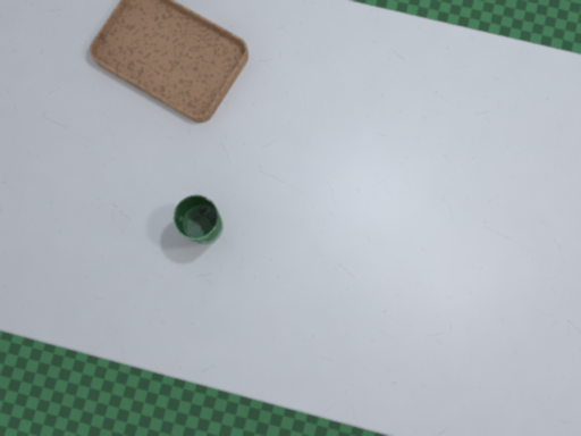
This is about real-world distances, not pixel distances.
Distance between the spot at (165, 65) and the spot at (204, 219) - 8.0 inches
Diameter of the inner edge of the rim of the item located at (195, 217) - 1.8 inches
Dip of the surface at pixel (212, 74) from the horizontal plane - 0°
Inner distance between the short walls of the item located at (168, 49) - 6.6 inches
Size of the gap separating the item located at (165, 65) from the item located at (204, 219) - 4.2 inches
